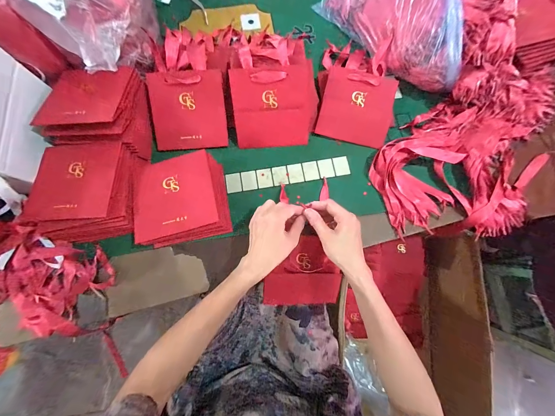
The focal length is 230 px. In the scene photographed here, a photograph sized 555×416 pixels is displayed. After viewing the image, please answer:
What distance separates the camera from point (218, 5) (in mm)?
546

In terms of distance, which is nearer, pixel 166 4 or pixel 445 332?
pixel 166 4

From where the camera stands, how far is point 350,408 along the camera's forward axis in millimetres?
461

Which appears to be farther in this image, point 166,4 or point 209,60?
point 166,4

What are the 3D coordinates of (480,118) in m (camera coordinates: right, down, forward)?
(0.409, -0.180, 0.469)

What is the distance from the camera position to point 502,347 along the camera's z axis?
2.736 feet

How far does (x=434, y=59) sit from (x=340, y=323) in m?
0.659

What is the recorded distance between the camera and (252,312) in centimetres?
48.1

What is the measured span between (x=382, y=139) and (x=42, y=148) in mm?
624

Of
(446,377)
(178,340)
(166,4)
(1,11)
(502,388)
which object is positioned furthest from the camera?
(502,388)

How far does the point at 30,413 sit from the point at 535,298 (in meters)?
1.586

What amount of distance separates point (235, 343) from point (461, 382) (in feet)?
2.320

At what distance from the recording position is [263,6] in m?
0.554

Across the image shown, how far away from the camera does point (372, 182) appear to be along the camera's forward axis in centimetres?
45.4

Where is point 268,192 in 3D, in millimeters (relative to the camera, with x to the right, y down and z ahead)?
(-17, -31, 457)

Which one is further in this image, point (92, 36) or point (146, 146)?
point (146, 146)

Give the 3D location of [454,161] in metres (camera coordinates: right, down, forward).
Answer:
(0.328, -0.086, 0.431)

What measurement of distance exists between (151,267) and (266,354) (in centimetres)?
30.4

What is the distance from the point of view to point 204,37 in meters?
0.472

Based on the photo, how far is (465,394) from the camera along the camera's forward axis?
2.213 feet

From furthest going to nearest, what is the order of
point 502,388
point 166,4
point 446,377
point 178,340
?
point 502,388 > point 446,377 > point 166,4 > point 178,340

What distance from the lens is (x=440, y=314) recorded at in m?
0.799

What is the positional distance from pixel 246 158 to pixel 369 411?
0.795m
